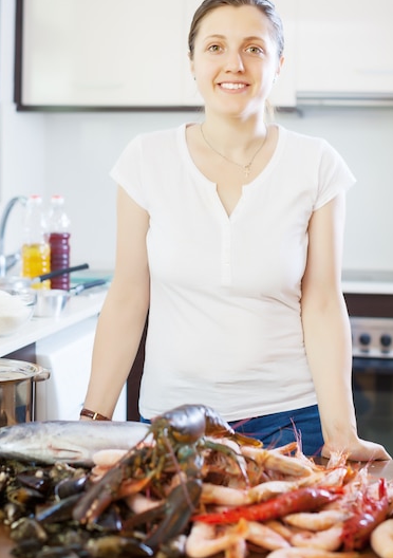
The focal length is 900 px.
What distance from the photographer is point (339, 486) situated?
1076 mm

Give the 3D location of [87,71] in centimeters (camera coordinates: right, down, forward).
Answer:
(-42, -79, 343)

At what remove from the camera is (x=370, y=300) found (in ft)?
10.5

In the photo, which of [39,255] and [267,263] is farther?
[39,255]

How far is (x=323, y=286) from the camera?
178 cm

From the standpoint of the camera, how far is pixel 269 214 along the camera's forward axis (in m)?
1.77

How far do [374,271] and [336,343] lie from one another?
206cm

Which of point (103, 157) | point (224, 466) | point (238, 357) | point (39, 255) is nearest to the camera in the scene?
point (224, 466)

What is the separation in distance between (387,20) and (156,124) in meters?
1.03

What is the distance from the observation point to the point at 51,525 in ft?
3.20

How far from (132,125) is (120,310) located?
2.15 meters

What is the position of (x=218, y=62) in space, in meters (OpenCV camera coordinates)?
(0.04, -0.42, 1.73)

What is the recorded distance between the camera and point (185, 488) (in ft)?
3.20

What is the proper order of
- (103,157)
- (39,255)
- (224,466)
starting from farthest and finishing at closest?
(103,157)
(39,255)
(224,466)

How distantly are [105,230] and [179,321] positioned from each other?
84.0 inches

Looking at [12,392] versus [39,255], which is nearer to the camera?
[12,392]

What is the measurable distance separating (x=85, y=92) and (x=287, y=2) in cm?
83

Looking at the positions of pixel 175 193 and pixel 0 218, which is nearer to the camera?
pixel 175 193

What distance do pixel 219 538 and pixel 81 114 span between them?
10.1 ft

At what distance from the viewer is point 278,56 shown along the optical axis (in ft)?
6.10

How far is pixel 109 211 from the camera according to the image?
12.6 ft

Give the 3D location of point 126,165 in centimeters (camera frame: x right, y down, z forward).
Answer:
(-14, -23, 183)

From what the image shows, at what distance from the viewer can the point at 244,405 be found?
5.67ft
